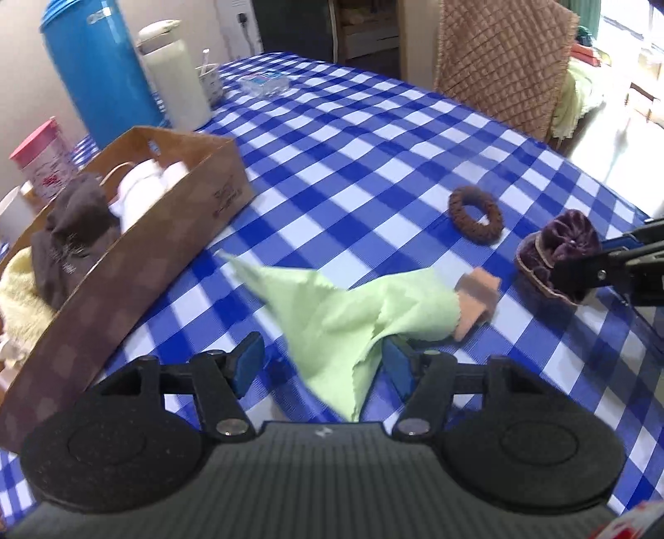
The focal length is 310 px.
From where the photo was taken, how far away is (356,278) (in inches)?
8.49

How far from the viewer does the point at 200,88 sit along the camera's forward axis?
15.30 inches

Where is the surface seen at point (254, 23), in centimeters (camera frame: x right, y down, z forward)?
(-20.9, -72.4, 71.3)

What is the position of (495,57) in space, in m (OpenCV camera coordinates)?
(0.491, -0.586, 0.636)

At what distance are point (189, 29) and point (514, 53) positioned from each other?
1089 mm

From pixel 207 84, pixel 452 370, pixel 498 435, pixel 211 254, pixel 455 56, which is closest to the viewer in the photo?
pixel 498 435

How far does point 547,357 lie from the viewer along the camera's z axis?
156mm

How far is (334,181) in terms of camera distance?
0.286 meters

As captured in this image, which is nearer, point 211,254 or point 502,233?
point 502,233

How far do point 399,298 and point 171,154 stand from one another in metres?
0.304

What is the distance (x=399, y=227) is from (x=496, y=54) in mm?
810

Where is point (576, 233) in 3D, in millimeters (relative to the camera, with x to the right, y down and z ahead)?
(157, -18, 144)

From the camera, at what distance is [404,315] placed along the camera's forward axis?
153 millimetres

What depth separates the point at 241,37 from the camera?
2.702 feet

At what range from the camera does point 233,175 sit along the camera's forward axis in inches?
9.81

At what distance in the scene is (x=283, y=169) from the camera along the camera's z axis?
0.310 meters

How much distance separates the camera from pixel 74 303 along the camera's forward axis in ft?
0.514

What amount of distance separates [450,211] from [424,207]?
2.6 cm

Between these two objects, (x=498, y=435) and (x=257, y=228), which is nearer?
(x=498, y=435)

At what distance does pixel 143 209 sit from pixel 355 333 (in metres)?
0.197

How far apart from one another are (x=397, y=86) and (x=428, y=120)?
121mm

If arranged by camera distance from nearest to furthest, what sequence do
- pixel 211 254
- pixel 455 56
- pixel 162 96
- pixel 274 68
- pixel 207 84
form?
pixel 211 254 → pixel 162 96 → pixel 207 84 → pixel 274 68 → pixel 455 56

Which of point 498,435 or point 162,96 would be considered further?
point 162,96
